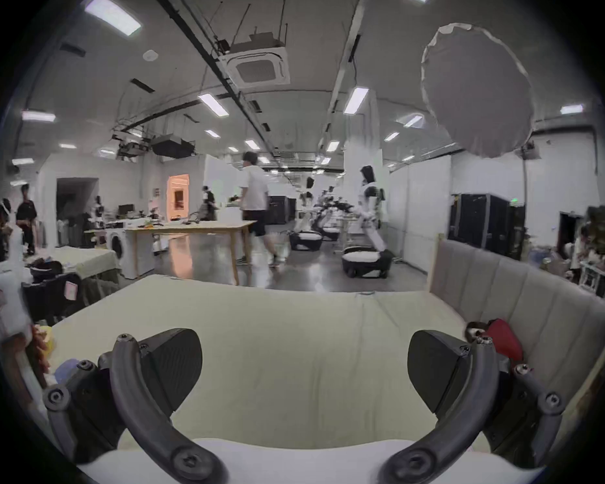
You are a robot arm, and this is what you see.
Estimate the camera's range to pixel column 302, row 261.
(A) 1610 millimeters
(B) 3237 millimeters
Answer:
B
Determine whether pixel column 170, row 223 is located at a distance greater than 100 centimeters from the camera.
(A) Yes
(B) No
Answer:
A
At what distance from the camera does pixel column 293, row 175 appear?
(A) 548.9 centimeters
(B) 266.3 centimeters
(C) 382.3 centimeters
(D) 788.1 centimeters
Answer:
D
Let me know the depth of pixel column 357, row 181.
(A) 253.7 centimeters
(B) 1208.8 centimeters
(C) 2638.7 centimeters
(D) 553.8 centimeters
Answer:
D
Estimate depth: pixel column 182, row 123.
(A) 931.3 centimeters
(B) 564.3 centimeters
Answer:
B
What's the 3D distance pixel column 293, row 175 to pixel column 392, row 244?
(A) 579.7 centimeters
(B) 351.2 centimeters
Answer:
A
